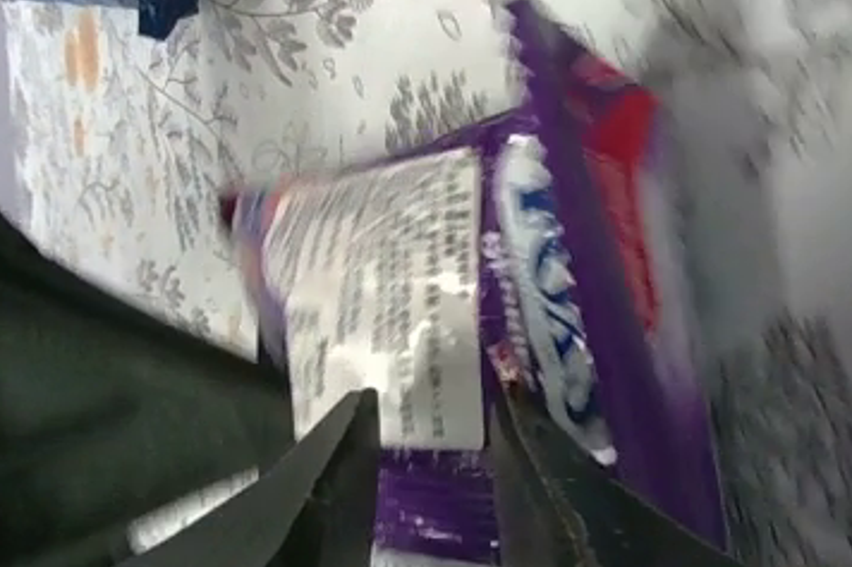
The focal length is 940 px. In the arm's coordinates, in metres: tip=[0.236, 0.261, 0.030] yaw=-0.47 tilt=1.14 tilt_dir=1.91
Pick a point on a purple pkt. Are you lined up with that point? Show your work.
Purple pkt: at (515, 240)
Going straight down, the gripper lands at: (437, 414)
Error right in the image ≈ 0.018 m
Error up in the image ≈ 0.031 m
Image right, in the arm's axes = (cos(yaw), sin(yaw)) = (cos(-0.47), sin(-0.47)) = (0.892, -0.453)
Image up, in the arm's axes = (-sin(yaw), cos(yaw)) = (0.453, 0.892)
Move = error right * image right + error up * image up = 0.018 * (0.892, -0.453) + 0.031 * (0.453, 0.892) = (0.030, 0.019) m
New position = tip + move = (0.236, 0.261) + (0.030, 0.019) = (0.266, 0.280) m
Distance to move = sqrt(0.030^2 + 0.019^2) = 0.036 m
Lined up (within 0.02 m)? 0.036 >= 0.02, so no
